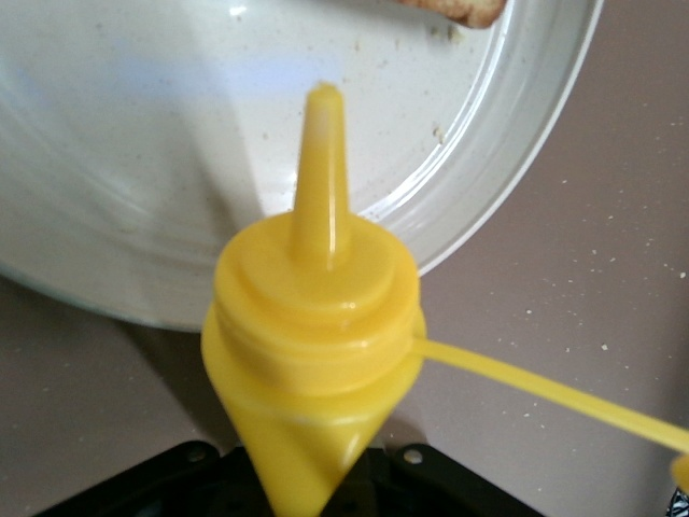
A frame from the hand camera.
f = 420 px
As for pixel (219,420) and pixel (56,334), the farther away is pixel (219,420).
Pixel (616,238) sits 0.254m from the camera.
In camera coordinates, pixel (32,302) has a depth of 0.120m.
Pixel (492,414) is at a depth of 0.273m.
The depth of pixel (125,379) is 0.144m.
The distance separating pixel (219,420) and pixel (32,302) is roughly 0.083m.
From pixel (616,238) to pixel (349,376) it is 0.235m.
